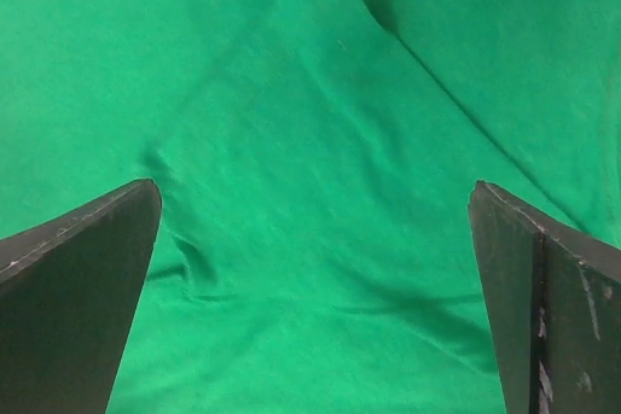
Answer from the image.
Robot, how far forward along the tool axis is the green t-shirt at column 317, row 31 from your fingertips (cm)? Answer in JSON.
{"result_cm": 10.8}
